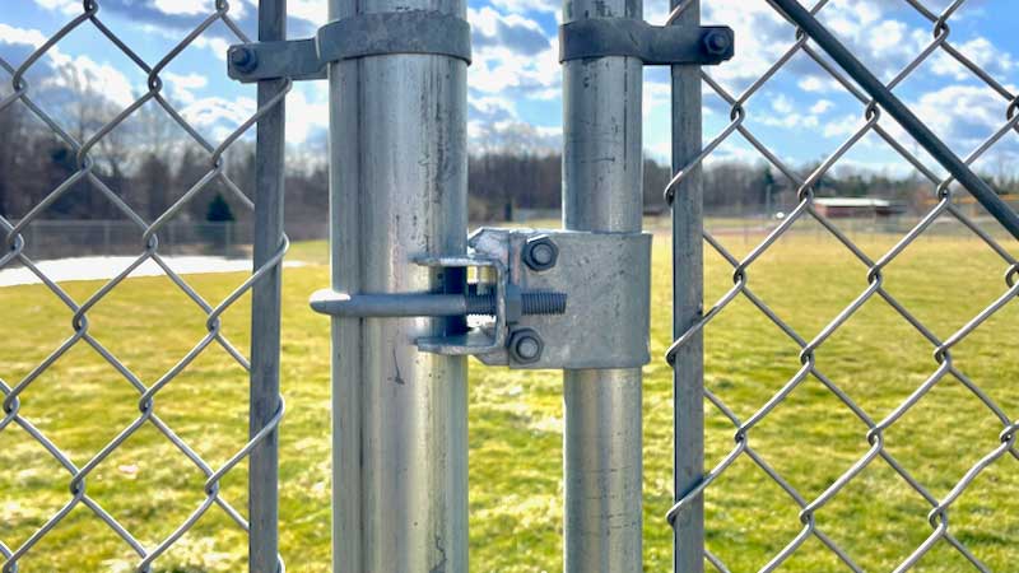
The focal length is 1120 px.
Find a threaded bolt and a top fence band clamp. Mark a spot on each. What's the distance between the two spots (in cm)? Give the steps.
Threaded bolt: at (526, 303), depth ~ 59.9 cm
Top fence band clamp: at (352, 43), depth ~ 57.5 cm
Gap in the image plane ~ 16.1 cm
Depth gap = 59.9 - 57.5 = 2.4 cm
Total distance = sqrt(gap in the image plane**2 + depth gap**2) = sqrt(16.1**2 + 2.4**2) = 16.3 cm
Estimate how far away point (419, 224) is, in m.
0.574
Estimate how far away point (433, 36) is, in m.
0.569
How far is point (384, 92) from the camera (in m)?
0.570
